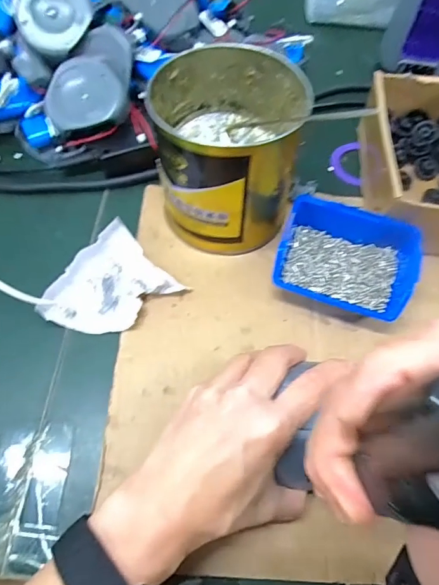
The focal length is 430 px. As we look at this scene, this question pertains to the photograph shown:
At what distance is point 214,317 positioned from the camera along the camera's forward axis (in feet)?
1.213

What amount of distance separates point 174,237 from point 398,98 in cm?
26.8

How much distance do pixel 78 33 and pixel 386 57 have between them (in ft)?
1.156

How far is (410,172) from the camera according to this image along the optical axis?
17.39 inches

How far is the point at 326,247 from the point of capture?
1.285 ft

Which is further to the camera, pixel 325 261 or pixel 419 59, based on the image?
pixel 419 59

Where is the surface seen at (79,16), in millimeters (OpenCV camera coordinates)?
(-138, -273, 428)

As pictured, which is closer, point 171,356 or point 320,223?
point 171,356

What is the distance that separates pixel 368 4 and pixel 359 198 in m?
0.285

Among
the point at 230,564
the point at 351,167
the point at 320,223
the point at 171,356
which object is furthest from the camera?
the point at 351,167

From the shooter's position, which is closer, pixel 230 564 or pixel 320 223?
pixel 230 564

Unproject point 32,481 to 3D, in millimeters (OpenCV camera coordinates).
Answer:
(-134, 135, 310)

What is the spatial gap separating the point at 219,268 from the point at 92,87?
0.223 meters

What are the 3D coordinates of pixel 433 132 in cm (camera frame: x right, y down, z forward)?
(21.9, -16.3, 44.3)

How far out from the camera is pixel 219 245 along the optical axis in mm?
386

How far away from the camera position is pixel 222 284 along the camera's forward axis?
38.3 centimetres

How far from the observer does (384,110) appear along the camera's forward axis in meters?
0.397

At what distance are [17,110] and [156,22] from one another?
6.73 inches

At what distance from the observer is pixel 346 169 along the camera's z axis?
0.454 metres

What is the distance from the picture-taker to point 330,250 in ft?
1.282

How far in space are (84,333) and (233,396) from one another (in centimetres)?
17.0

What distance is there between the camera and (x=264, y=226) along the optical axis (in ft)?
1.279

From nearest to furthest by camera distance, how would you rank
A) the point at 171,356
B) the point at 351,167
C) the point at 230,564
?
the point at 230,564 < the point at 171,356 < the point at 351,167
